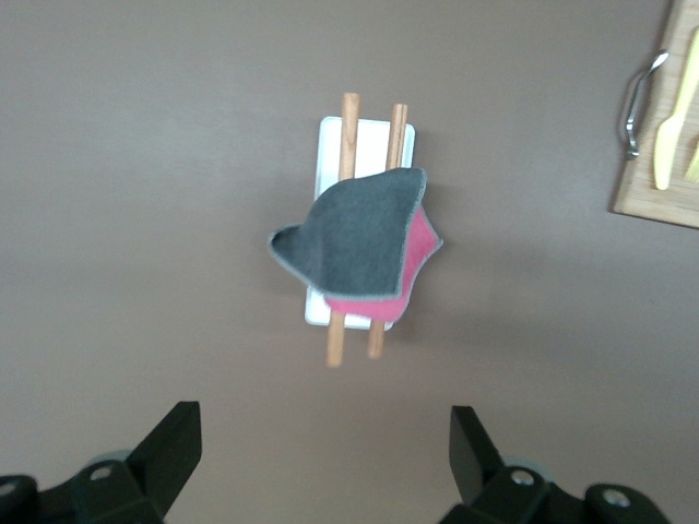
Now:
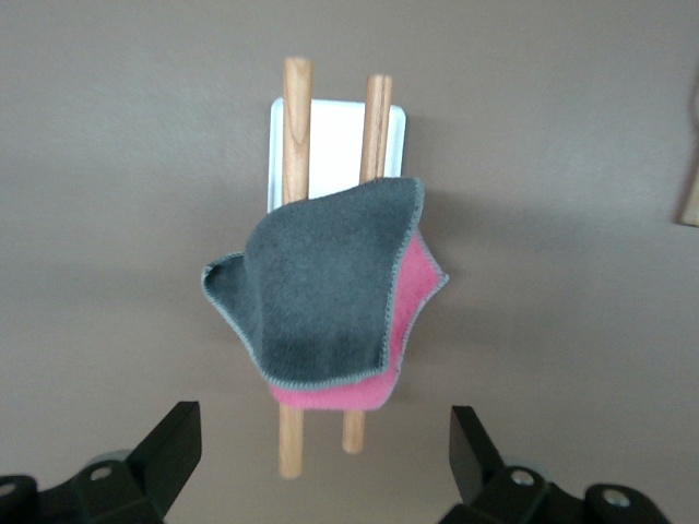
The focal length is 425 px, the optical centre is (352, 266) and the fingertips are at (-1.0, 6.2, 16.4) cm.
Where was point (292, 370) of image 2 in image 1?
[341, 287]
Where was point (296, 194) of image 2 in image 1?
[348, 175]
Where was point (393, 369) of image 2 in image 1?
[403, 299]
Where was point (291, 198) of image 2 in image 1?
[345, 177]
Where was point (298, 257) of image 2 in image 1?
[348, 213]
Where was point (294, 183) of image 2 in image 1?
[347, 168]
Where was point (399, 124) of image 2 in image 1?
[410, 137]
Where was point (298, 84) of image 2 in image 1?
[352, 108]
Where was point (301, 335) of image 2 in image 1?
[348, 264]
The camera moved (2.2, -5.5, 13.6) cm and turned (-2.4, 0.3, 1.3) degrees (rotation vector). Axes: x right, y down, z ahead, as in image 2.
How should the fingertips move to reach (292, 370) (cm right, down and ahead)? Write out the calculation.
Match in image 1: (341, 287)
Lens distortion: small
Corrected for the turn = (341, 287) rotated by (2.4, -0.3, -1.3) degrees = (339, 269)
Parallax in y = 269 − 370 = -101 px
Pixels from centre = 269 − 266 = 3 px
Depth = (focal length × move down − pixels from centre × move ahead) / parallax = (425 × (-5.5) − 3 × 13.6) / (-101) = (-2337.5 − 40.8) / (-101) = -2378.3 / (-101) = 23.5 cm
Right of the camera = (x − centre x) × depth / focal length = (292 − 352) × 23.5 / 425 = -3.3 cm
Down from the camera = (y − centre y) × depth / focal length = (370 − 266) × 23.5 / 425 = 5.8 cm
Offset = (right, down, depth) − fingertips = (-3.3, 5.8, 23.5) − (-1.0, 6.2, 16.4) = (-2.3, -0.4, 7.1) cm
Is that point where the fingertips would close? no
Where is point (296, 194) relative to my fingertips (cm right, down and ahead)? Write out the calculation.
Match in image 1: (348, 175)
Lens distortion: small
Corrected for the turn = (348, 175) rotated by (2.4, -0.3, -1.3) degrees = (343, 156)
Parallax in x = 343 − 296 = 47 px
Pixels from centre = 343 − 352 = -9 px
Depth = (focal length × move right − pixels from centre × move ahead) / parallax = (425 × 2.2 − (-9) × 13.6) / 47 = (935 − (-122.4)) / 47 = 1057.4 / 47 = 22.5 cm
Right of the camera = (x − centre x) × depth / focal length = (296 − 352) × 22.5 / 425 = -3.0 cm
Down from the camera = (y − centre y) × depth / focal length = (194 − 266) × 22.5 / 425 = -3.8 cm
Offset = (right, down, depth) − fingertips = (-3.0, -3.8, 22.5) − (-1.0, 6.2, 16.4) = (-2.0, -10.0, 6.1) cm
Is that point where the fingertips would close? no
